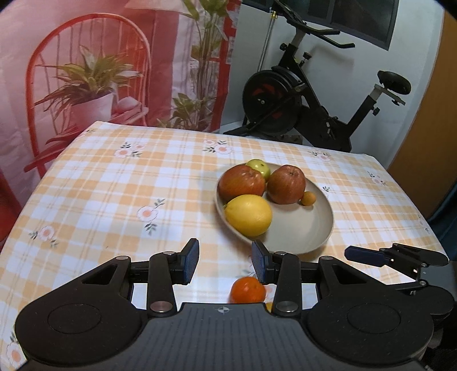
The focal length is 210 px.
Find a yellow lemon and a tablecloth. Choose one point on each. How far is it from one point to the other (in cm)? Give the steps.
Yellow lemon: at (248, 215), depth ≈ 26.1 cm
Tablecloth: at (114, 200), depth ≈ 30.8 cm
Offset in the image plane ≈ 20.3 cm
Depth offset = 30.8 - 26.1 = 4.7 cm
Total distance = sqrt(offset in the image plane^2 + depth offset^2) = sqrt(20.3^2 + 4.7^2) = 20.8 cm
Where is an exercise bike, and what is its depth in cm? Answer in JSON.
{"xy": [300, 97], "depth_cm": 119.7}
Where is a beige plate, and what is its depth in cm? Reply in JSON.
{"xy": [303, 231], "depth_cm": 31.2}
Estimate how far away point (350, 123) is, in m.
1.033
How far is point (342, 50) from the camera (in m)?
1.030
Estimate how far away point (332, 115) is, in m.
1.308
